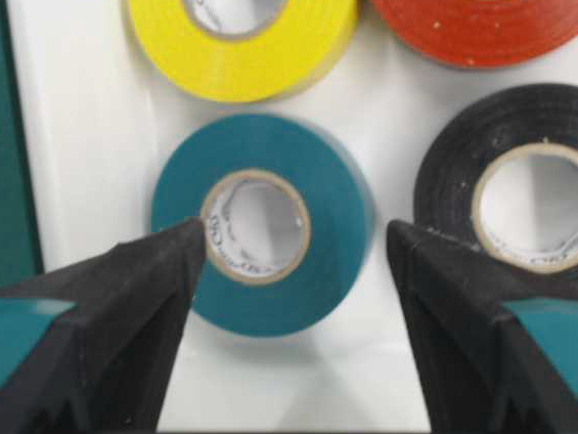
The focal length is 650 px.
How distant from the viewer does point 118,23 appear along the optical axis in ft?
0.716

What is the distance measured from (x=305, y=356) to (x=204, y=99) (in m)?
0.095

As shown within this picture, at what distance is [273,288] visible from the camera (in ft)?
0.664

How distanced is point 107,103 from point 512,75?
5.04 inches

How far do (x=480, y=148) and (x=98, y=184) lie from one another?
0.118m

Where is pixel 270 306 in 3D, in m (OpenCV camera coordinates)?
(-0.006, 0.028, 0.203)

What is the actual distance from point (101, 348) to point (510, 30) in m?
0.139

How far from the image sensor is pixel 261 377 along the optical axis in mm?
227

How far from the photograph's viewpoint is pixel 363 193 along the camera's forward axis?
19.7cm

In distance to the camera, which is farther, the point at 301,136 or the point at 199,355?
the point at 199,355

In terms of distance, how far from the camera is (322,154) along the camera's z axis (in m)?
0.193

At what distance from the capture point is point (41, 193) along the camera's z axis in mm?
193

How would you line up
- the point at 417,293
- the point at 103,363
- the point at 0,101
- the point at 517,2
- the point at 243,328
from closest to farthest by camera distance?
the point at 103,363, the point at 417,293, the point at 517,2, the point at 243,328, the point at 0,101

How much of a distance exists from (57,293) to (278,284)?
10.4 cm

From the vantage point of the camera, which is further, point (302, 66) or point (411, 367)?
point (411, 367)

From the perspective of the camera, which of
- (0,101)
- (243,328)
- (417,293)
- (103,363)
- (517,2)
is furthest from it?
(0,101)

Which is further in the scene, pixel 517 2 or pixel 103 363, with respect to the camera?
pixel 517 2

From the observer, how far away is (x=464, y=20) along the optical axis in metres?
0.181

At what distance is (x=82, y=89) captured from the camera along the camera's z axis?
204 mm

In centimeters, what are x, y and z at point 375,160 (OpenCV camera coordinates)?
(2.8, -1.8, 21.1)

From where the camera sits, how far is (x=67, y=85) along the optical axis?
0.653 feet

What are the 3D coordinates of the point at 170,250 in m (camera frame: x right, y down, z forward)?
(-0.025, 0.007, 0.139)

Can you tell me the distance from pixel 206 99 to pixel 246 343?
0.086m
